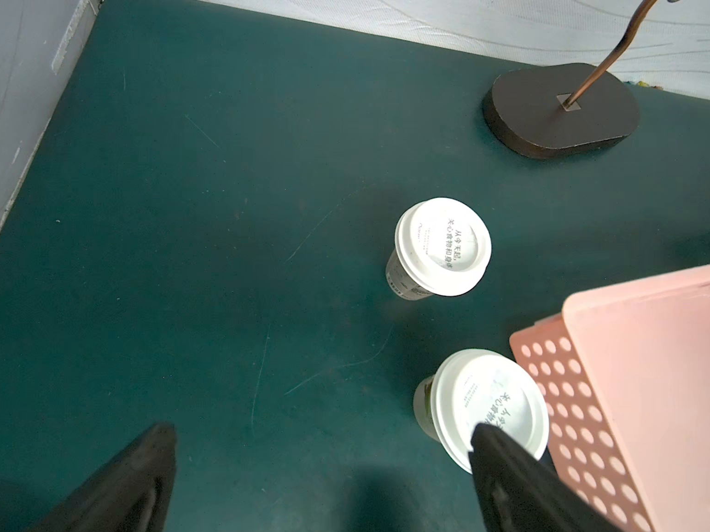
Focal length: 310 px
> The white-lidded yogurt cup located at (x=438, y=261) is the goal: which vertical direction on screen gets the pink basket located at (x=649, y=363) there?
Up.
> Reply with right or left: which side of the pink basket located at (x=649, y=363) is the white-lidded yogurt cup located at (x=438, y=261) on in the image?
Left.
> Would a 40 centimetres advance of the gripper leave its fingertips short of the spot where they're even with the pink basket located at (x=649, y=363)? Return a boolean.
False
